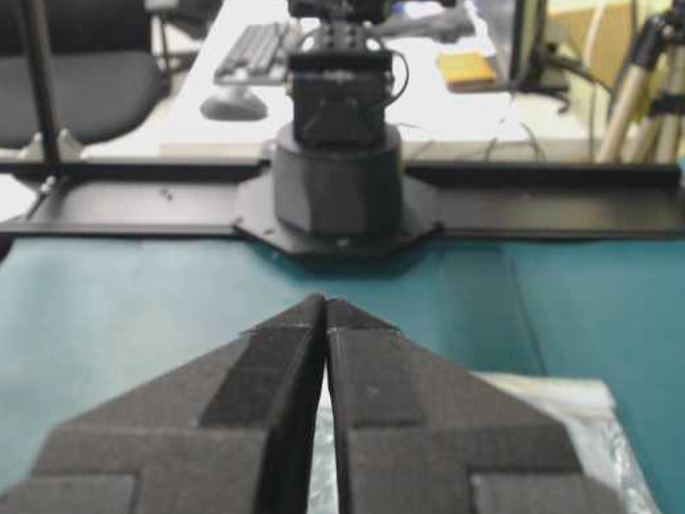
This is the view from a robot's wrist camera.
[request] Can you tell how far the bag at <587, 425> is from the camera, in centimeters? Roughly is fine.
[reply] Depth: 57 cm.
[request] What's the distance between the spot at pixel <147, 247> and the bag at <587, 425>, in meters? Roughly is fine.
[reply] Close to 0.42 m.
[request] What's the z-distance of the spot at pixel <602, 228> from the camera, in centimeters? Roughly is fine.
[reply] That's 83 cm.
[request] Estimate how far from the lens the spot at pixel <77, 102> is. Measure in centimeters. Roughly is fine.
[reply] I'd say 184 cm.
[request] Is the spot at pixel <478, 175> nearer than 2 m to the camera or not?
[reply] Yep.
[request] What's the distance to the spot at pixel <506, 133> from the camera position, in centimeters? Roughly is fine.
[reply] Roughly 120 cm.
